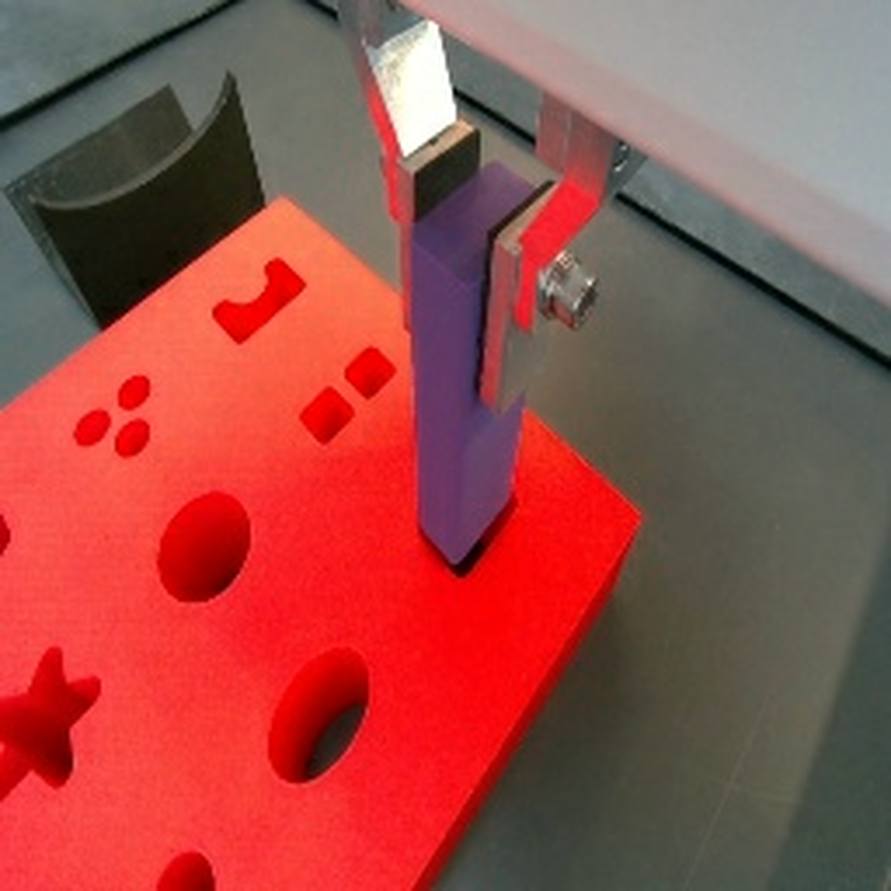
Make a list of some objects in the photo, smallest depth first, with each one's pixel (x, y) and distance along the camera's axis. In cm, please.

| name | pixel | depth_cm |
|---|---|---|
| red shape sorter box | [234, 652] | 18.8 |
| black curved object | [120, 210] | 29.5 |

